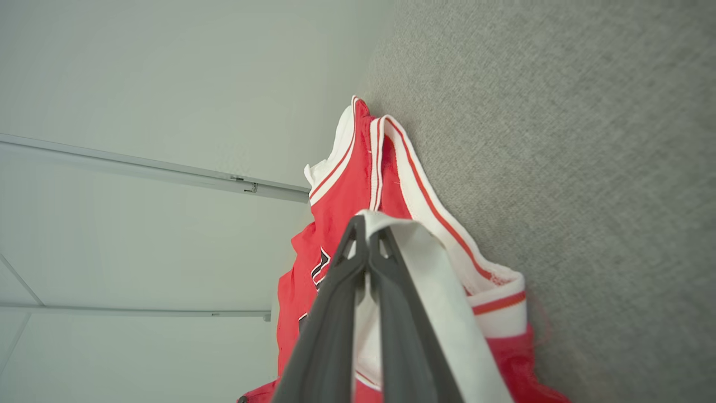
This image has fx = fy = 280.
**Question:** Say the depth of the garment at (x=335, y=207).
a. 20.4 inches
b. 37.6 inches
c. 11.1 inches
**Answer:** c

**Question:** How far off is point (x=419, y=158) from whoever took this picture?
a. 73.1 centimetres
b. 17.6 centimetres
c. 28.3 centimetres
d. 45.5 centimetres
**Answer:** b

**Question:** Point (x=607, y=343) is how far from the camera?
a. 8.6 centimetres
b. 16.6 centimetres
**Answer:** a

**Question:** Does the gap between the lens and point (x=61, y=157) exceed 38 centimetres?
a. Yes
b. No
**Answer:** a

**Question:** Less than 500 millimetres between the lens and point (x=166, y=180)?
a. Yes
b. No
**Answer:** b

